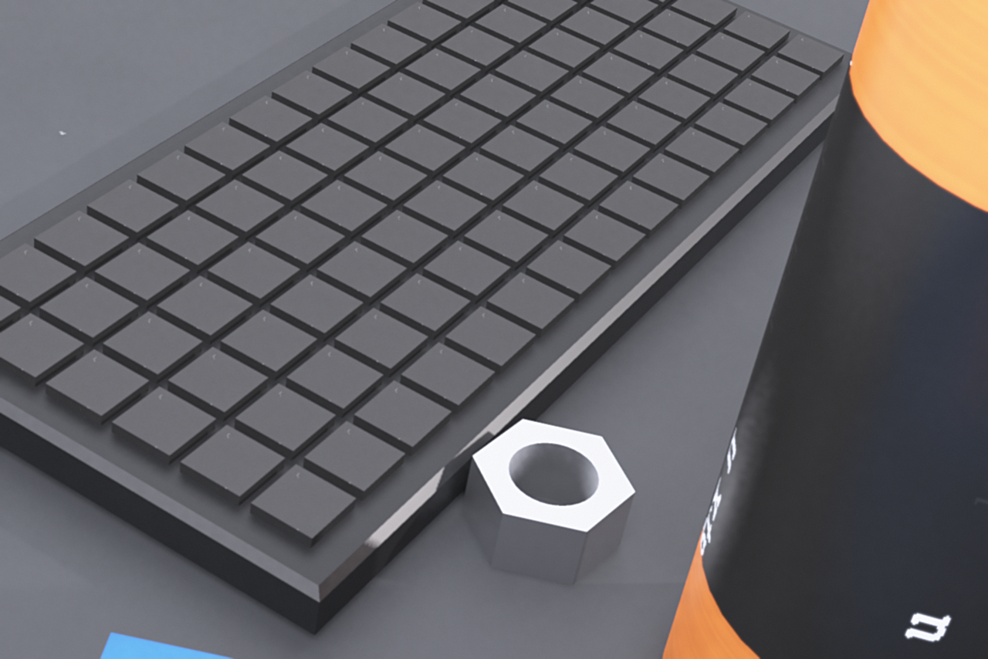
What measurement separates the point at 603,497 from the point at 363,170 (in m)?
0.130

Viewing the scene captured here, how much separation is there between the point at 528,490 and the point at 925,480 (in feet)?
0.460

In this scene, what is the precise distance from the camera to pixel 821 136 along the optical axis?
1.938ft

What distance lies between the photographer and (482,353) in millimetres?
463

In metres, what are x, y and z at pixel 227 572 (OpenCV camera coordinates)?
(-0.056, 0.051, 0.411)

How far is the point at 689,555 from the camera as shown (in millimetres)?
445

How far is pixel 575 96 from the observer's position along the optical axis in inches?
22.13

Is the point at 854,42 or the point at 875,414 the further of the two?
the point at 854,42

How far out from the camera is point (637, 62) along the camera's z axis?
58.6 cm

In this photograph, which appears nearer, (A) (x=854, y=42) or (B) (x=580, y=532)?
(B) (x=580, y=532)

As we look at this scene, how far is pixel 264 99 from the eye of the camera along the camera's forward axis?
0.535 meters

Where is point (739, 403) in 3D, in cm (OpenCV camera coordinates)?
(6.2, 1.9, 49.1)

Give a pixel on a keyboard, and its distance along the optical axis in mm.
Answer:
[386, 269], 483 mm

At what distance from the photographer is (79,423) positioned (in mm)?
427

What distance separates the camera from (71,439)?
1.385ft

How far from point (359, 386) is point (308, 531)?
0.049 meters

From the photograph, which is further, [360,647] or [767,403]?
[360,647]

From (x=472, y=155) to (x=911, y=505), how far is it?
227 mm
